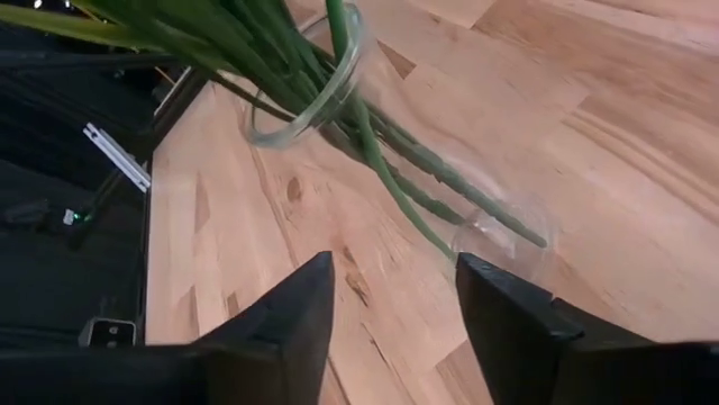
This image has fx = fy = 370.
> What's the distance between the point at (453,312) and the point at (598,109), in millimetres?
131mm
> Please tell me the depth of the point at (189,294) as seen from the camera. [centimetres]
38cm
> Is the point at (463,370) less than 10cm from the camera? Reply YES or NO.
NO
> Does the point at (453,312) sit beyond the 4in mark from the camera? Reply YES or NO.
YES
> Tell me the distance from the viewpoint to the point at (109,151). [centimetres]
62cm
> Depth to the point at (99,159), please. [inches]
88in
